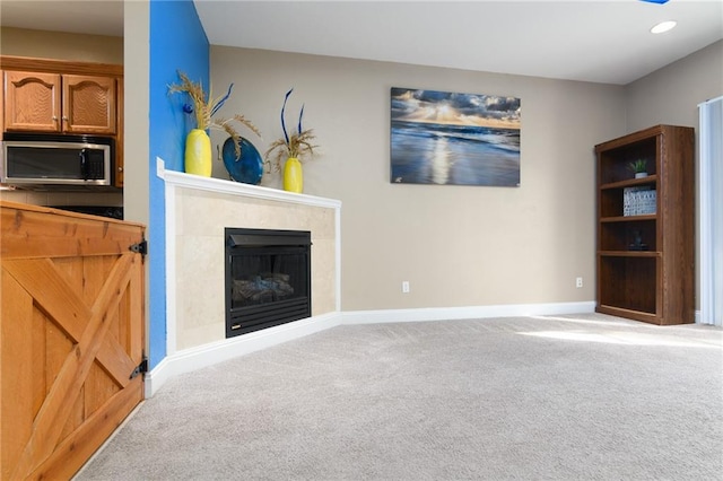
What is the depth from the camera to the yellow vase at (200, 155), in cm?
231.8
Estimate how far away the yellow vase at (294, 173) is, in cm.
307.0
